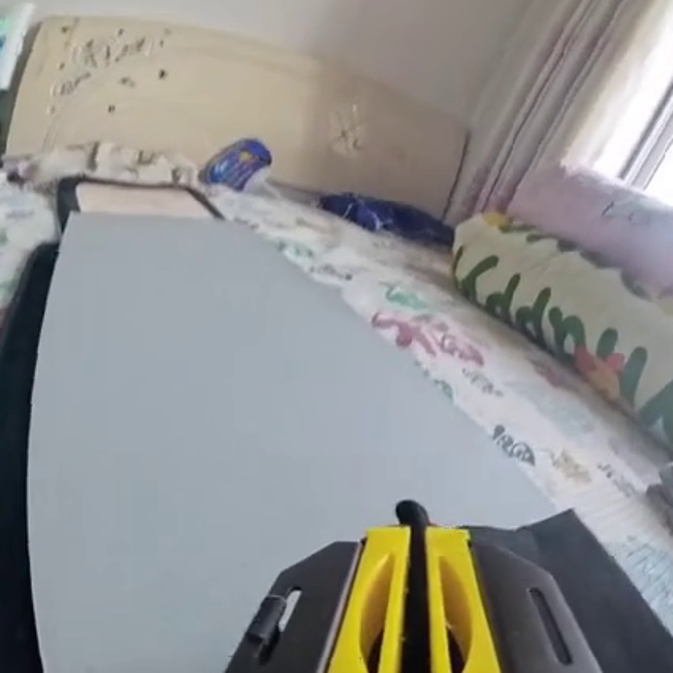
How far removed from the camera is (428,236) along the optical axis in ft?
7.531

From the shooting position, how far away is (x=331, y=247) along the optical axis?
1.462 meters

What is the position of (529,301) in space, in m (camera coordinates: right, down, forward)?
(0.560, -0.131, 1.285)

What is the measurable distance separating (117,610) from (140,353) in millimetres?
353

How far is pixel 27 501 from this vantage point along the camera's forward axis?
0.295 meters

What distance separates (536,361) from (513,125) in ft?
5.562

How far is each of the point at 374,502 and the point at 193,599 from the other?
194 mm

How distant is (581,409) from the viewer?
0.878 meters

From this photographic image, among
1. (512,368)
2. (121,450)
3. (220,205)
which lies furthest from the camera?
(220,205)

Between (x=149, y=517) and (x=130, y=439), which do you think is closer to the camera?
(x=149, y=517)

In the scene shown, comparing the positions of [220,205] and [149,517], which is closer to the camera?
[149,517]

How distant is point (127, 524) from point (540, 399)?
0.772 meters

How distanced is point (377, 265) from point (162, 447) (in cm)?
111.6

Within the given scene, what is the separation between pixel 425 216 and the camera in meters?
2.443

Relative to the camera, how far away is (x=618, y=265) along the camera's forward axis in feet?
3.918

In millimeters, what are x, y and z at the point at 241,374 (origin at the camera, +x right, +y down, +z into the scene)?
(-116, 42, 551)

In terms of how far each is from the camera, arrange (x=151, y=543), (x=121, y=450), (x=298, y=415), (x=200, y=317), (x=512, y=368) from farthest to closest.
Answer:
1. (x=512, y=368)
2. (x=200, y=317)
3. (x=298, y=415)
4. (x=121, y=450)
5. (x=151, y=543)

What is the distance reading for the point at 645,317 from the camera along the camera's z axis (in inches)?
38.92

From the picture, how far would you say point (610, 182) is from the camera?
1.353 meters

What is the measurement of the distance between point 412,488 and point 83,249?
32.99 inches

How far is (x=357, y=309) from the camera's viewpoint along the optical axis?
0.931 meters

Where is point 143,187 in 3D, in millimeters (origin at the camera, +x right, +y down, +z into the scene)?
(-712, -595, 1642)

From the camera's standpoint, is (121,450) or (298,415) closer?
(121,450)
